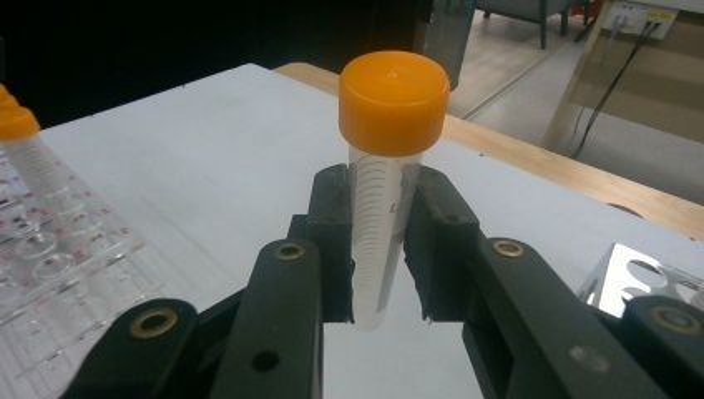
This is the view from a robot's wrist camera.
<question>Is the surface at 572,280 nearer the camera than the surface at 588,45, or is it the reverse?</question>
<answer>the surface at 572,280</answer>
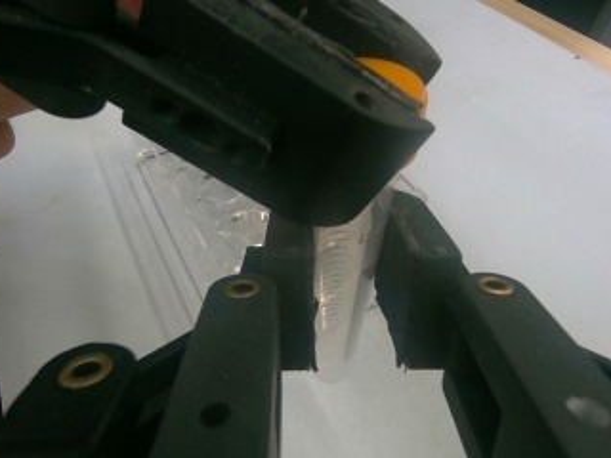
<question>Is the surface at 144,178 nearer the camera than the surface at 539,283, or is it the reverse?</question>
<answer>the surface at 539,283</answer>
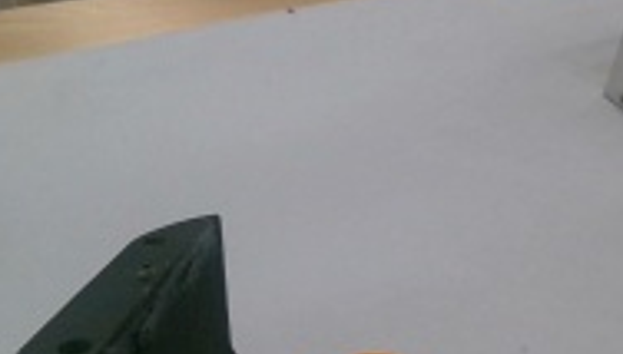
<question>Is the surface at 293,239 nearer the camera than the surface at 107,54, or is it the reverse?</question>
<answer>the surface at 293,239</answer>
